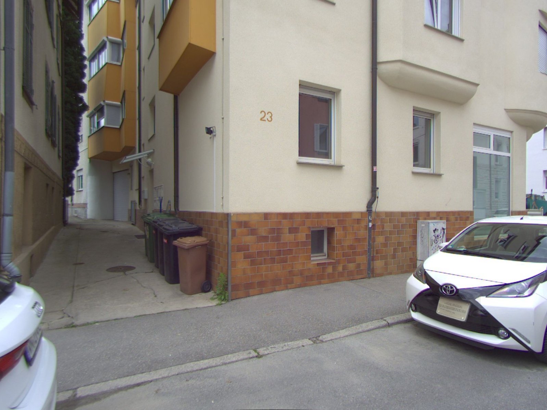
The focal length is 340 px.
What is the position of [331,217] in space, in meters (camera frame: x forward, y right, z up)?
(6.44, 1.10, -0.23)

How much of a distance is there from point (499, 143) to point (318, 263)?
7480mm

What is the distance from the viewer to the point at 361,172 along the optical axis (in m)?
6.88

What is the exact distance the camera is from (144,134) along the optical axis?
12.8 metres

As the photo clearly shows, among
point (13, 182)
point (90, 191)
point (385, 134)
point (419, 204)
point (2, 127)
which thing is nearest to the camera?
point (2, 127)

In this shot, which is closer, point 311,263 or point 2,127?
point 2,127

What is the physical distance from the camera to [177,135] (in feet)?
27.1

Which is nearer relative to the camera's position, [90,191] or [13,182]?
[13,182]

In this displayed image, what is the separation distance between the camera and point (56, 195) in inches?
516

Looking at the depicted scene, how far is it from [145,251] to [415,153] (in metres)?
7.65

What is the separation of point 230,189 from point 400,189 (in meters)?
4.07

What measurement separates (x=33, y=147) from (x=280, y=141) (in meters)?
5.59

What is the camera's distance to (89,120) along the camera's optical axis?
19.2 meters

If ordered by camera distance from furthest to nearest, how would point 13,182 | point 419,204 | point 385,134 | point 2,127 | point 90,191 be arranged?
point 90,191 → point 419,204 → point 385,134 → point 13,182 → point 2,127

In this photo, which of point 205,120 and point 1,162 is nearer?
point 1,162

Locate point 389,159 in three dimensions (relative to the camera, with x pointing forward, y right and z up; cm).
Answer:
(731, 253, 95)

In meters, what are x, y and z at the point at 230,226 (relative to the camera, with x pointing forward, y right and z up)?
(5.38, -0.68, -0.32)

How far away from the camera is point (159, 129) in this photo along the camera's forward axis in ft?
33.1

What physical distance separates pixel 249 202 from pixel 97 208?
56.7ft

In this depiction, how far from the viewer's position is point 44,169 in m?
9.31

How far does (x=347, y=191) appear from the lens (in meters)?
6.69

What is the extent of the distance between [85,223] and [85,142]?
19.5 ft

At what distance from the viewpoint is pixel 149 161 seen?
38.0ft
